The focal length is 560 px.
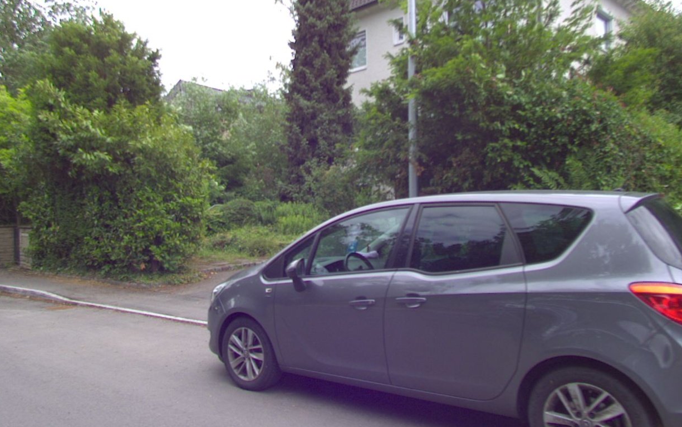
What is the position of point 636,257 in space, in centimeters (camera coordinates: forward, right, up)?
(312, 156, -23)

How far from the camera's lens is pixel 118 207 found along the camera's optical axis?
11.5 meters

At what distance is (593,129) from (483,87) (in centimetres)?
134

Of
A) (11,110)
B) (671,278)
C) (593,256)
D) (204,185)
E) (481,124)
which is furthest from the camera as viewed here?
(11,110)

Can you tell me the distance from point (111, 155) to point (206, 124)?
41.4 ft

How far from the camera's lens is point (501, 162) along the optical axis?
27.3 feet

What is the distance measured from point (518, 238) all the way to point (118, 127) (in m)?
9.39

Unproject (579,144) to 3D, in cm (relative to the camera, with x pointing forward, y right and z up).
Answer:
(739, 303, 86)

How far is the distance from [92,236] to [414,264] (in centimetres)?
972

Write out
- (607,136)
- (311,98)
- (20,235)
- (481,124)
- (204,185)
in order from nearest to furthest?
(607,136) → (481,124) → (204,185) → (20,235) → (311,98)

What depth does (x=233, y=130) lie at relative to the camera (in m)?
24.5

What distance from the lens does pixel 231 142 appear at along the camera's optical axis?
2309 cm

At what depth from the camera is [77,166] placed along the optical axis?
1060 centimetres

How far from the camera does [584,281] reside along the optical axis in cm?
317

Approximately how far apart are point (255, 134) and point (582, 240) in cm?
2417

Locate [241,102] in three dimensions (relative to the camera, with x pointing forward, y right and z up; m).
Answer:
(25.79, -4.72, 5.10)

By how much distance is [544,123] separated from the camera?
7016 mm

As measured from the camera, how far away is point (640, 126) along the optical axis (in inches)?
288

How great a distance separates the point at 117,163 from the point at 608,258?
10115mm

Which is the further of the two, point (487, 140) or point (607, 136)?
point (487, 140)

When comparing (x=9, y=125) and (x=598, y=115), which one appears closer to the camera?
(x=598, y=115)

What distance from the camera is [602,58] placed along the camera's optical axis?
308 inches
